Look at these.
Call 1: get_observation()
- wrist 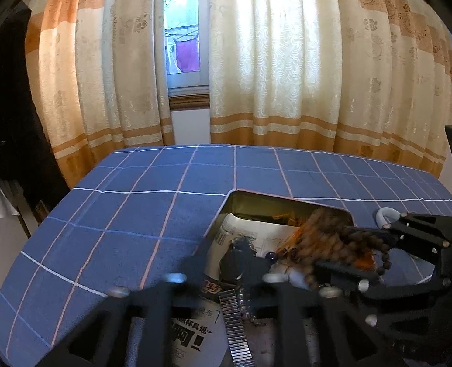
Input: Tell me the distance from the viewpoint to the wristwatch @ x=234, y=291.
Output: 14 cm
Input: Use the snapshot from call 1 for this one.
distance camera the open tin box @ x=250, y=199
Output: 22 cm
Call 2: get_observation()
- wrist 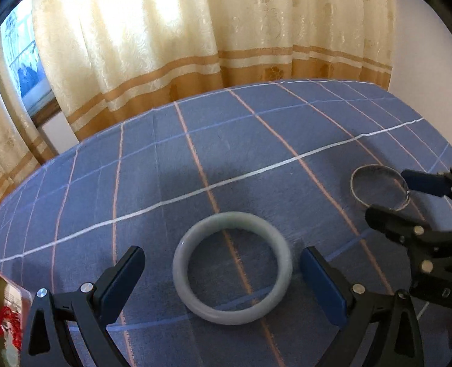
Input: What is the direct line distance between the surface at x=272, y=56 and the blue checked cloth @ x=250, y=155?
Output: 59 cm
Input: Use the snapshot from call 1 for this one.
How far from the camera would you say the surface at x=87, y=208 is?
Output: 25 cm
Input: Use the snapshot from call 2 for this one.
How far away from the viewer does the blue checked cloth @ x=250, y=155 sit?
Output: 18 cm
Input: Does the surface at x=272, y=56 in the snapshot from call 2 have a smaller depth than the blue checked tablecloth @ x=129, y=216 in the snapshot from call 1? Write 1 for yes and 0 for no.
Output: 0
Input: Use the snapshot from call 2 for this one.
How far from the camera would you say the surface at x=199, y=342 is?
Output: 8 cm
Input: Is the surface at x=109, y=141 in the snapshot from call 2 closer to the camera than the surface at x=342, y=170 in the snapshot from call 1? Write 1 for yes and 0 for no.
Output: 1
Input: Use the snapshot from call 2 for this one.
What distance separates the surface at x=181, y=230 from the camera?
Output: 13 cm
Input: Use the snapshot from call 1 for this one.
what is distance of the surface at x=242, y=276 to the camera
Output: 8 cm
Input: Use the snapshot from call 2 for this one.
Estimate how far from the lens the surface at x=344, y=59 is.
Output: 66 cm
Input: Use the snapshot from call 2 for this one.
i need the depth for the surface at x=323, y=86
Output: 29 cm
